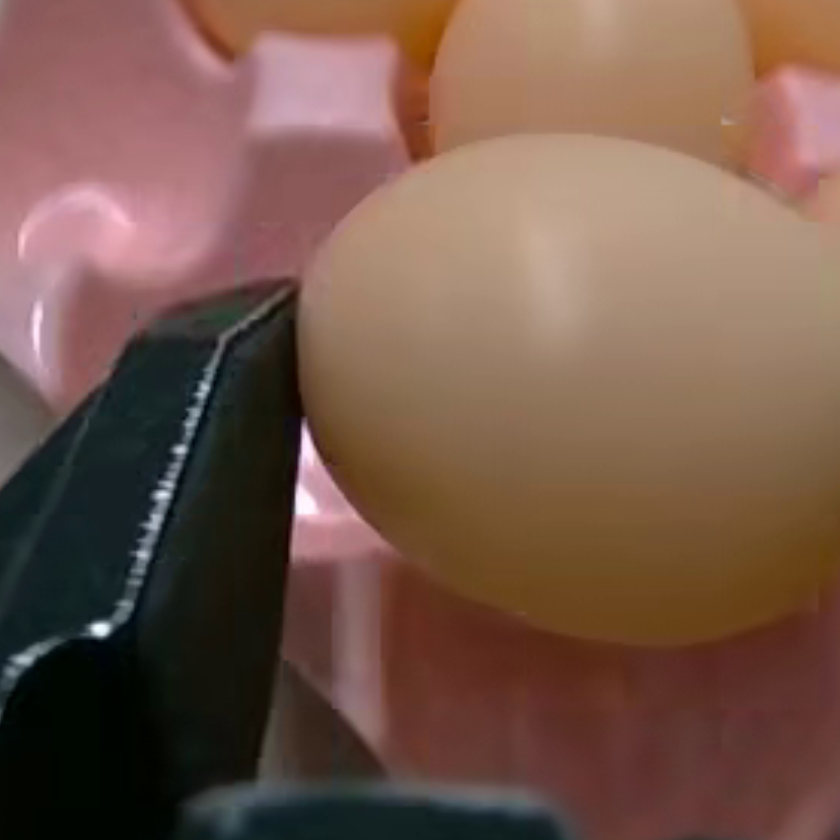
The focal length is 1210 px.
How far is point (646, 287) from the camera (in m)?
0.09
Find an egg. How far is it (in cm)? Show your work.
Location: (604, 394)
Edges: (599, 138), (599, 637)
Apparent span = 637 - 138 = 499 px
Physical span ≈ 3.8 cm
Distance from the camera = focal length · physical span / apparent span = 1210 · 3.8 / 499 = 9.2 cm
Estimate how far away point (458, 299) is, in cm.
8.7
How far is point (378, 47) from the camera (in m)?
0.15
